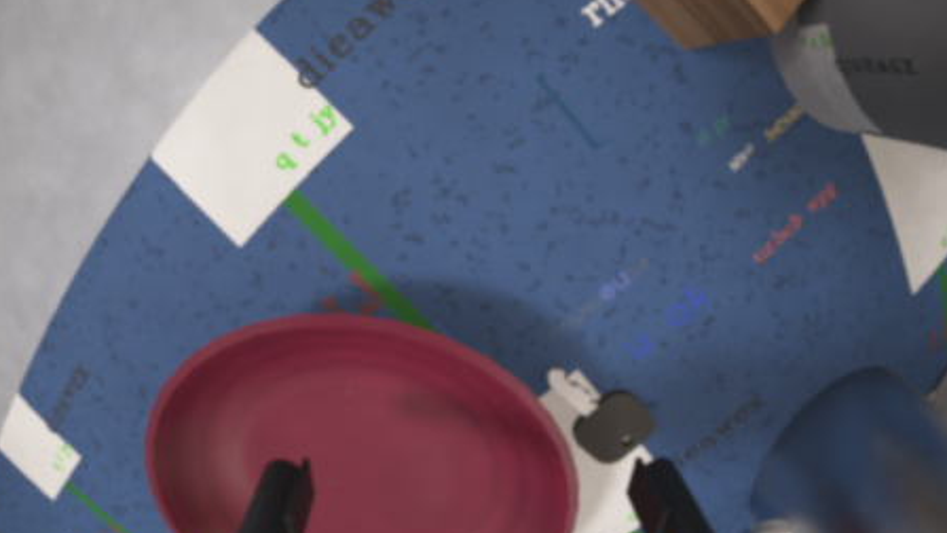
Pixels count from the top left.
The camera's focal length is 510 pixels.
The distance from the fingertips to the bowl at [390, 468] is 2 in.
The move that takes the tool tip to the spot at [533, 491], in its own frame, is 1 in right, 1 in down and 1 in forward.
Distance from the claw tips to the key is estimated at 2 in.
The distance from the camera to the spot at [165, 430] is 5 in.
The spot at [231, 398] lies ahead of the gripper tips, along the gripper axis, by 1 in.
The arm's lateral step to align the jaws with the spot at [231, 398] is 3 in left.
